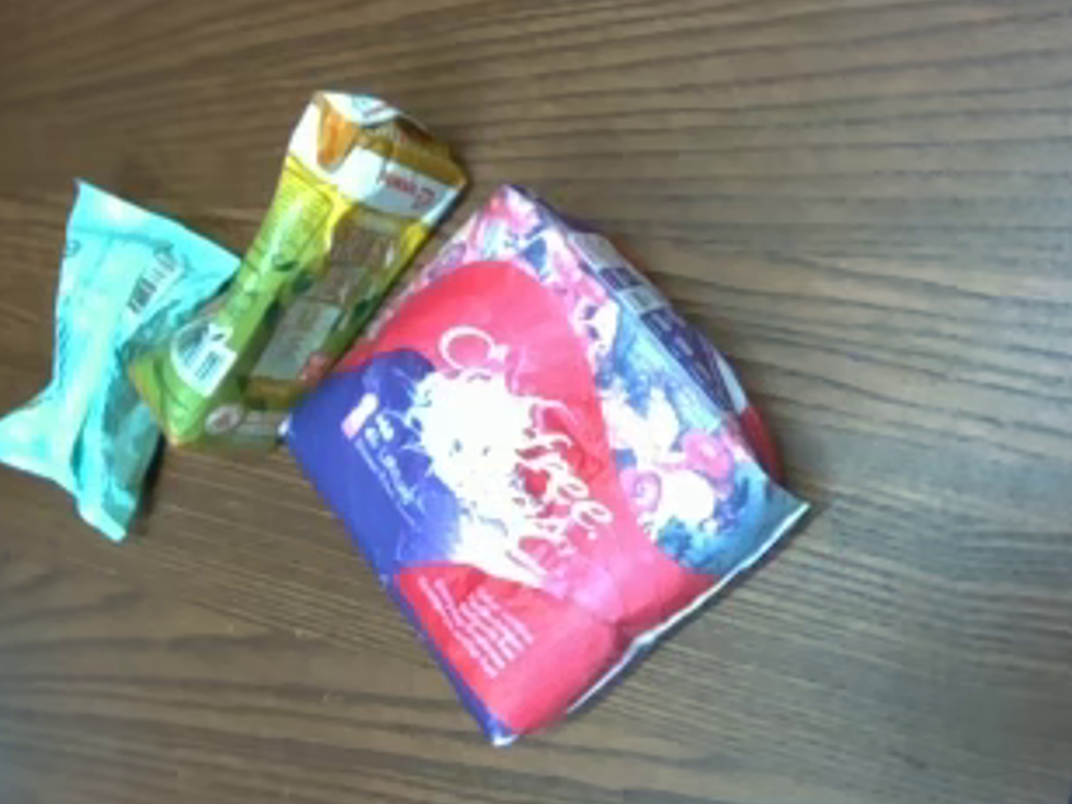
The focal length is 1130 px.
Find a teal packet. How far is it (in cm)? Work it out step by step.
Position in the image: (144, 266)
Edges: (52, 482), (161, 218)
Apparent span = sqrt((161 - 52)^2 + (482 - 218)^2) = 286 px
Physical span: about 11.6 cm
Distance = focal length * physical span / apparent span = 1130 * 11.6 / 286 = 45.8 cm
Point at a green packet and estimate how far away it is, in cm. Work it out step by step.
Position in the image: (367, 193)
Edges: (183, 445), (406, 116)
Apparent span = sqrt((406 - 183)^2 + (445 - 116)^2) = 397 px
Physical span: about 13.9 cm
Distance = focal length * physical span / apparent span = 1130 * 13.9 / 397 = 39.6 cm
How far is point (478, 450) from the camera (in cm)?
33.3
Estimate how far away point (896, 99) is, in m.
0.351
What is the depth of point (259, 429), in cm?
42.2
